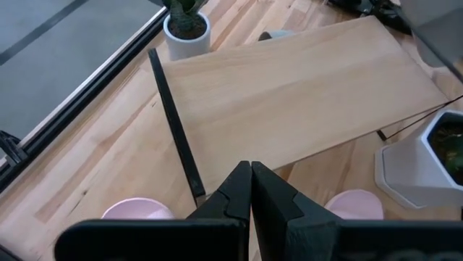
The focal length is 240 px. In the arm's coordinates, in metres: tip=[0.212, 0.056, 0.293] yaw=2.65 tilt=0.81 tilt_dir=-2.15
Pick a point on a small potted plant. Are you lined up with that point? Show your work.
Small potted plant: at (187, 25)
Going straight down, the gripper lands at: (223, 227)
Error right in the image ≈ -0.080 m
Error up in the image ≈ 0.353 m
Image right, in the arm's axes = (cos(yaw), sin(yaw)) = (cos(2.65), sin(2.65)) = (-0.882, 0.472)
Image up, in the arm's axes = (-sin(yaw), cos(yaw)) = (-0.472, -0.882)
Move = error right × image right + error up × image up = -0.080 × (-0.882, 0.472) + 0.353 × (-0.472, -0.882) = (-0.096, -0.349) m
Target = tip + move = (0.212, 0.056) + (-0.096, -0.349) = (0.116, -0.293) m
Distance to move = √((-0.096)² + (-0.349)²) = 0.362 m
Lined up (within 0.02 m)? 0.362 ≥ 0.02, so no
